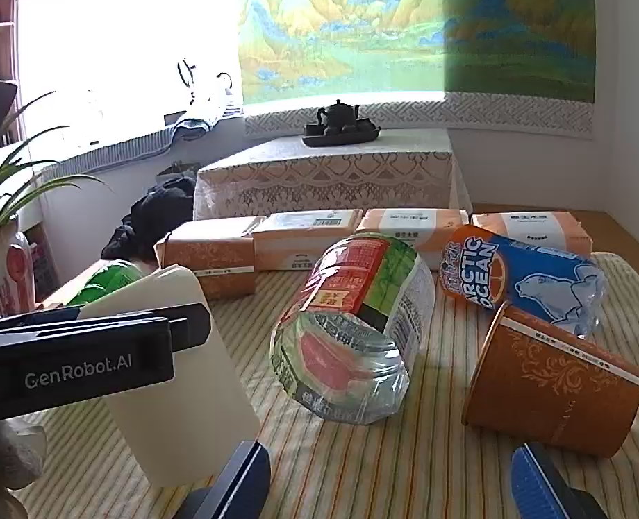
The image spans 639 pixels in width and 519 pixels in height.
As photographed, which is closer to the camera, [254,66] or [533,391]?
[533,391]

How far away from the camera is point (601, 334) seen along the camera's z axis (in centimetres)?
28.1

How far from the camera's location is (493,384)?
0.616ft

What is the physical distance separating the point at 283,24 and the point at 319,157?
0.926m

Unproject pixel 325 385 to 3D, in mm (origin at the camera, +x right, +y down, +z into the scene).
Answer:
(3, 70, 232)

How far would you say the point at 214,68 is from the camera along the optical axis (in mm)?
2438

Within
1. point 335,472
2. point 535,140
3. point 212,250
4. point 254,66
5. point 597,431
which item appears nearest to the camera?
point 597,431

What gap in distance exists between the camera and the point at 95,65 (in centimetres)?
213.2

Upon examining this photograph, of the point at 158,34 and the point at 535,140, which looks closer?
the point at 535,140

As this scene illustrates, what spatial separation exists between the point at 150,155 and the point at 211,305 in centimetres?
186.1

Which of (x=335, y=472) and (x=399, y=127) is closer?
(x=335, y=472)

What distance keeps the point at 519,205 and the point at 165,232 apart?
142.4cm

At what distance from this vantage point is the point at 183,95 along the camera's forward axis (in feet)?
7.948

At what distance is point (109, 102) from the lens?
2412 mm

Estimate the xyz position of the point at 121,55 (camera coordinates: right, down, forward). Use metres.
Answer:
(-1.151, -1.192, 2.060)

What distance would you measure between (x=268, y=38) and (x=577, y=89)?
1.297 m

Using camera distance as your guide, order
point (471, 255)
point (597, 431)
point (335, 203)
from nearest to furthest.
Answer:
point (597, 431) → point (471, 255) → point (335, 203)

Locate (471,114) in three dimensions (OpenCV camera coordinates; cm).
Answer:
(59.1, -61.2, 161.1)

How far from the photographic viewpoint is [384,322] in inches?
8.42

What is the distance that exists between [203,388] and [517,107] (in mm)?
1740

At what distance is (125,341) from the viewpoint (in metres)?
0.116

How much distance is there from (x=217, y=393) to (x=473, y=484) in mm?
136

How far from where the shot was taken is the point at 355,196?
3.717 feet
